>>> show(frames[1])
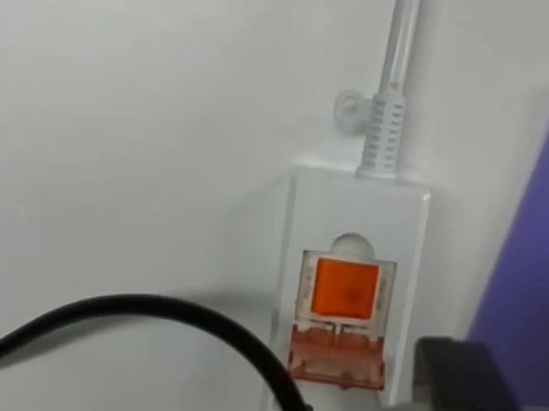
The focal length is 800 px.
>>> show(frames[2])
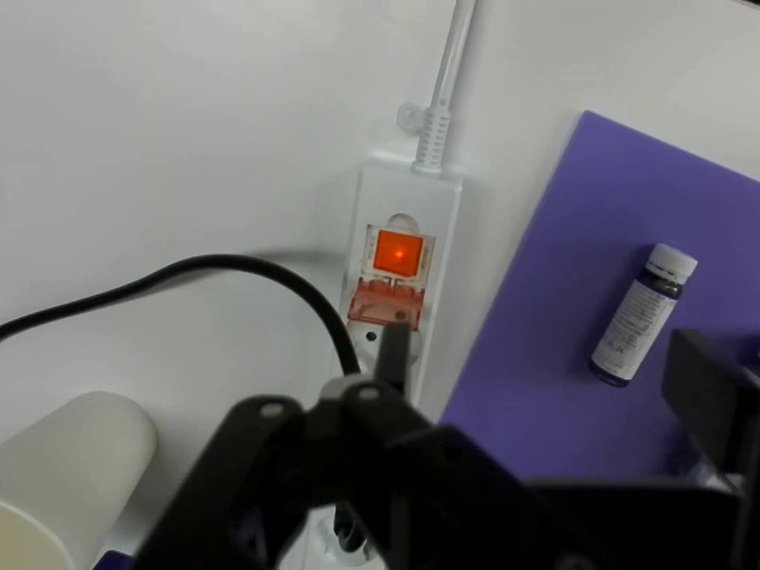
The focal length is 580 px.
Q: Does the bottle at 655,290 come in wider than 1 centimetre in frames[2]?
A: Yes.
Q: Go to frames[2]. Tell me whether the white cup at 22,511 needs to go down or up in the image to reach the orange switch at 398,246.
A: Up.
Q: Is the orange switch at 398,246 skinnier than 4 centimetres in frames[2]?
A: Yes.
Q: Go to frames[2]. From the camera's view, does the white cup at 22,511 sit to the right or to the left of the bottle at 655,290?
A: Left.
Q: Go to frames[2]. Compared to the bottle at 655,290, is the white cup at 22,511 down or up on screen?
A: Down.
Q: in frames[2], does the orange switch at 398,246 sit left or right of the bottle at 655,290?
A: Left.
